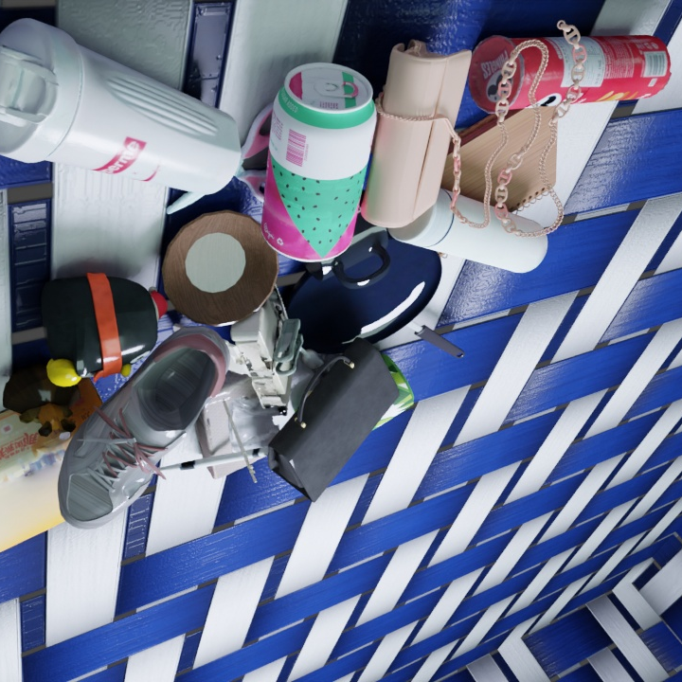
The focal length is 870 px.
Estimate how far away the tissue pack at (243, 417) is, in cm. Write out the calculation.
Edges: (208, 469), (277, 410)
Actual span across the view ≈ 11.2 cm
Span in the image = √((277 − 208)² + (469 − 410)²) = 91 px
Distance from the camera = focal length × actual span / span in the image = 870 × 11.2 / 91 = 107.1 cm
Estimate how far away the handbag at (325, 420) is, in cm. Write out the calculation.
Edges: (381, 353), (283, 479)
Actual span across the view ≈ 18.6 cm
Span in the image = √((381 − 283)² + (479 − 353)²) = 160 px
Distance from the camera = focal length × actual span / span in the image = 870 × 18.6 / 160 = 101.1 cm
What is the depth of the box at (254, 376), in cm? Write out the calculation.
Edges: (276, 288), (215, 466)
Actual span across the view ≈ 20.0 cm
Span in the image = √((276 − 215)² + (466 − 288)²) = 188 px
Distance from the camera = focal length × actual span / span in the image = 870 × 20.0 / 188 = 92.6 cm
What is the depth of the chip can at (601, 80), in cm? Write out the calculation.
Edges: (468, 74), (670, 72)
Actual span across the view ≈ 20.9 cm
Span in the image = √((670 − 468)² + (74 − 72)²) = 202 px
Distance from the camera = focal length × actual span / span in the image = 870 × 20.9 / 202 = 90.0 cm
